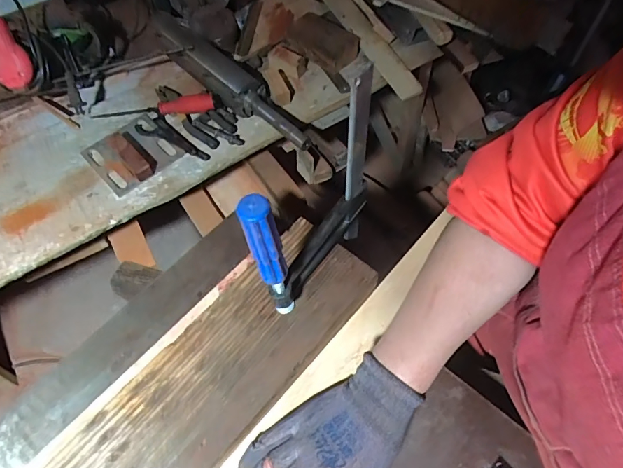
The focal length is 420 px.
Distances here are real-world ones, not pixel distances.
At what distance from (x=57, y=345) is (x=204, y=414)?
1.14 m

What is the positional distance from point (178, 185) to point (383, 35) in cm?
53.2

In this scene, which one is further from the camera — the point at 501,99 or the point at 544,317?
the point at 501,99

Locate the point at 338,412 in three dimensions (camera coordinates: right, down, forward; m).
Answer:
(0.025, 0.167, 0.396)

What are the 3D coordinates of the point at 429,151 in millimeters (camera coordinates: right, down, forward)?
(410, -286, 1466)

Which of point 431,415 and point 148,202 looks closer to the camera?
point 431,415

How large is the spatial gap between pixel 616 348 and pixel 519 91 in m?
1.57

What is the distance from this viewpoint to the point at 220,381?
0.41 metres

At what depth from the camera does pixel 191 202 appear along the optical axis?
34.07 inches

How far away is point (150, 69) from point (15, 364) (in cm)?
95.2

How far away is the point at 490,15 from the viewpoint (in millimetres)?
771

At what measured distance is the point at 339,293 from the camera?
0.46 m

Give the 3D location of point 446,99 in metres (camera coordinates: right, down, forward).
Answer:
(0.399, -0.397, 1.251)

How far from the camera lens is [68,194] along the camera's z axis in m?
0.72

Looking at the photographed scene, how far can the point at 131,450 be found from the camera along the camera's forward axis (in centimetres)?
38.1

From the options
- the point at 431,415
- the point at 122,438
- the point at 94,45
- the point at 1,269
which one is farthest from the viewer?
the point at 94,45

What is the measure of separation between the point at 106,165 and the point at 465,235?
2.092 feet

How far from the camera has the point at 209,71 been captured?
79.4 cm

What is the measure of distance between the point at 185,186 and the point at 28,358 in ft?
3.01

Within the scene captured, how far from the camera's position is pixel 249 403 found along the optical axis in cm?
40.3

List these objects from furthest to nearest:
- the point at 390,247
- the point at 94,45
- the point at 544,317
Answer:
1. the point at 390,247
2. the point at 94,45
3. the point at 544,317

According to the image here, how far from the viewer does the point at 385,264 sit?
4.621ft

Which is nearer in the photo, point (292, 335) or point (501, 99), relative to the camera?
point (292, 335)
